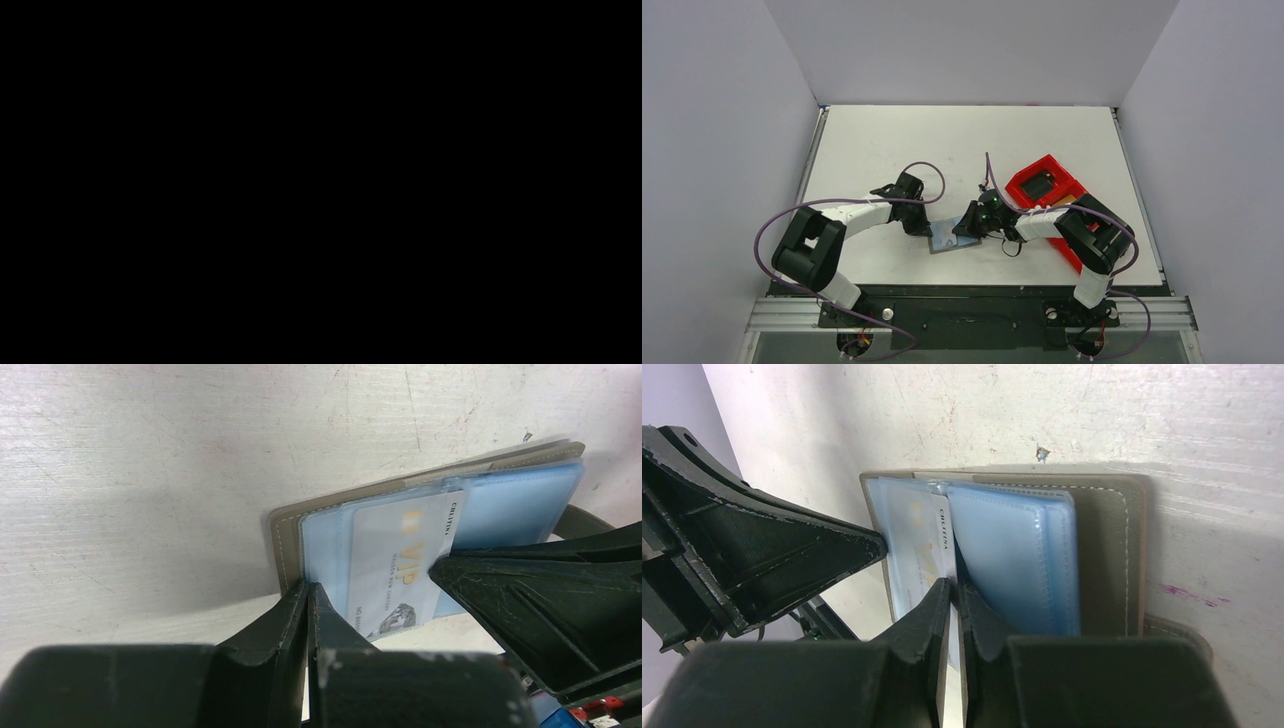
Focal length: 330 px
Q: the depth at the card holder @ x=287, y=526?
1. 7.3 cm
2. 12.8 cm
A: 2. 12.8 cm
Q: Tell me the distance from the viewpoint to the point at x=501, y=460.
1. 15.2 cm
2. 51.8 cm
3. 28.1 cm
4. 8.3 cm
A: 1. 15.2 cm
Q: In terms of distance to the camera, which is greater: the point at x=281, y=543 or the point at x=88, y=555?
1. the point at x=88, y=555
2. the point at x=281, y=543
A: 2. the point at x=281, y=543
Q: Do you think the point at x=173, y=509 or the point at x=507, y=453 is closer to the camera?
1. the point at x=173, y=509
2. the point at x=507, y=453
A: 1. the point at x=173, y=509
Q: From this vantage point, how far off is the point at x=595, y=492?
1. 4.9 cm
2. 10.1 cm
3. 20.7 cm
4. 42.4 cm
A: 3. 20.7 cm
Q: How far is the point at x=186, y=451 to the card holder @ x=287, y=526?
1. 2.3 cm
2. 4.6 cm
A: 2. 4.6 cm
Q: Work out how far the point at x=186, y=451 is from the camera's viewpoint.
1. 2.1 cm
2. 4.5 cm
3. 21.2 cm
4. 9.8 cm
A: 4. 9.8 cm
